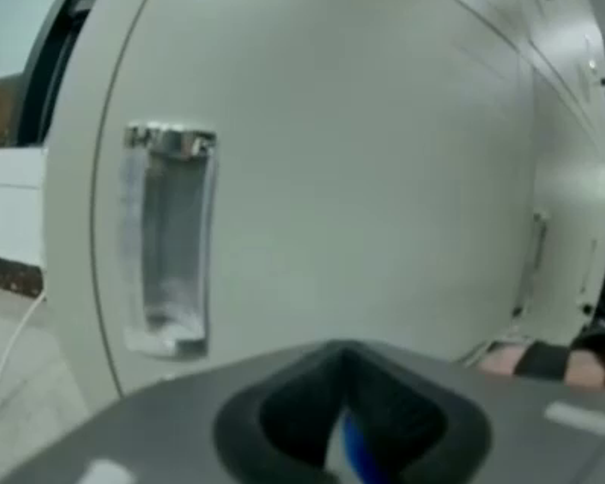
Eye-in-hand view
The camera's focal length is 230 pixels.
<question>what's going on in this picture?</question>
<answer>it's a close-up, wide-angle view of a pale grey-white cabinet door with a shiny recessed metal handle, with a dark grey device with a black-rimmed opening at the bottom and part of someone's arm or hand at the right edge.</answer>
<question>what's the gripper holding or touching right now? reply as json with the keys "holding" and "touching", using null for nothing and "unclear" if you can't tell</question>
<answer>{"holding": "unclear", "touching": "unclear"}</answer>
<question>How far is it from the point at x=166, y=162 over to the pale grey locker door near x=354, y=143 (cm)?</question>
<answer>My estimate is 8.5 cm.</answer>
<question>how far between the point at x=233, y=270 and the point at x=292, y=47
In cm, please.</question>
<answer>That's roughly 10.7 cm.</answer>
<question>Less than 7 cm between the lens and the pale grey locker door near x=354, y=143? Yes or no?</question>
<answer>No.</answer>
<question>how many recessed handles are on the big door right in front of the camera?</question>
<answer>just one</answer>
